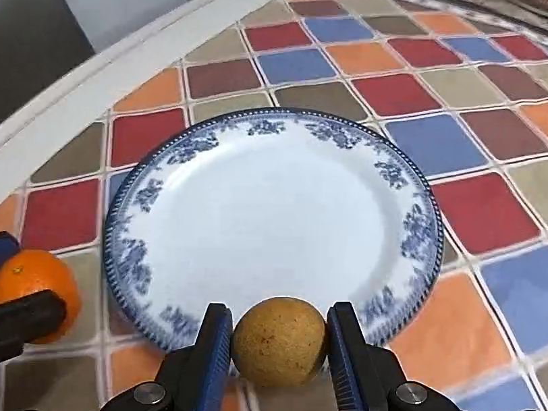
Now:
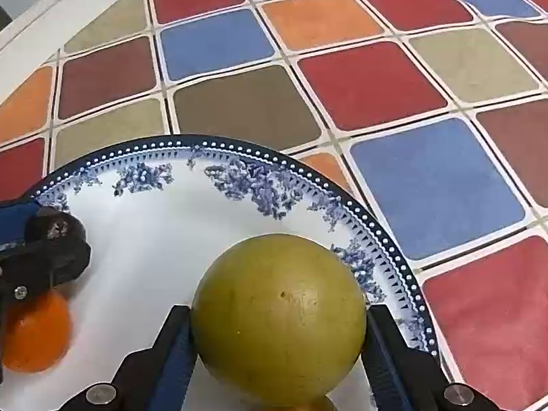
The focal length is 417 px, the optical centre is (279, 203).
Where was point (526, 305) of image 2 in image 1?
[488, 202]
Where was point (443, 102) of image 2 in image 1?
[439, 106]
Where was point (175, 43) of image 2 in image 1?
[269, 64]
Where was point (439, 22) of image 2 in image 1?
[440, 64]
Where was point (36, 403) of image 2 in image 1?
[194, 240]
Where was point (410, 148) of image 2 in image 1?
[419, 127]
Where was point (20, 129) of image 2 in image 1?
[160, 102]
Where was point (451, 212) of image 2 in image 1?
[443, 157]
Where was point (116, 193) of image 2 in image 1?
[249, 134]
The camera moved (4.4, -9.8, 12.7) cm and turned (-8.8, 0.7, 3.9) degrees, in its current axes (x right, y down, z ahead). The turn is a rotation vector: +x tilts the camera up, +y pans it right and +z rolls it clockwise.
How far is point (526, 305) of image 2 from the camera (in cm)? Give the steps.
Same point in image 1: (488, 202)
Lens distortion: too large to triangulate
Depth ≈ 15.2 cm
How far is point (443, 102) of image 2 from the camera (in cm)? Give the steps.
Same point in image 1: (439, 106)
Lens distortion: too large to triangulate
Depth ≈ 21.8 cm
